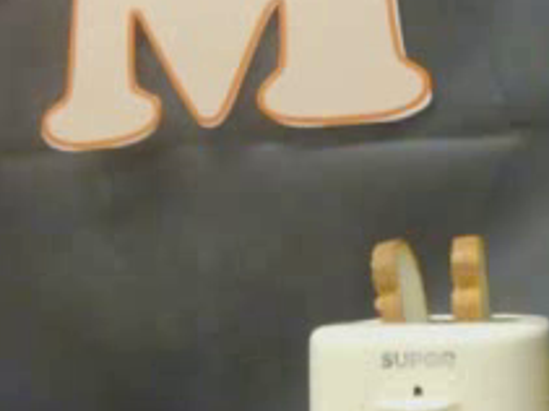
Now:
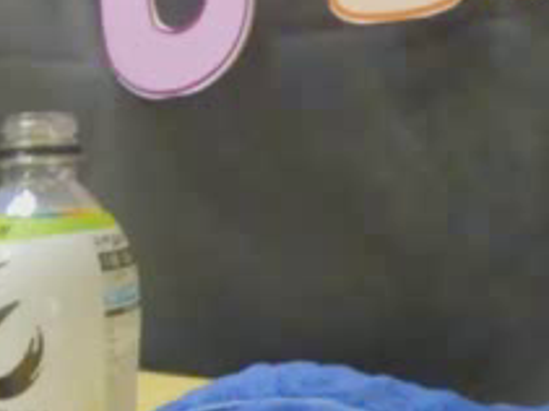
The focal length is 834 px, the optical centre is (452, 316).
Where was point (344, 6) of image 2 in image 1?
[54, 134]
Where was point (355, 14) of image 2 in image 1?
[63, 142]
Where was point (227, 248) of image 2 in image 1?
out of view
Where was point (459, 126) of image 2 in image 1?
[147, 240]
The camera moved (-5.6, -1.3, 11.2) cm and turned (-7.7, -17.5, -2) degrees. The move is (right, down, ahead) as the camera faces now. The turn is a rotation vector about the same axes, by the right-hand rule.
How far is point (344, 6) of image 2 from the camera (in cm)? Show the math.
Match in image 1: (54, 134)
Lens distortion: too large to triangulate
Depth ~ 74.2 cm
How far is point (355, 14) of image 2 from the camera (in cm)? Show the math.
Match in image 1: (63, 142)
Lens distortion: too large to triangulate
Depth ~ 74.0 cm
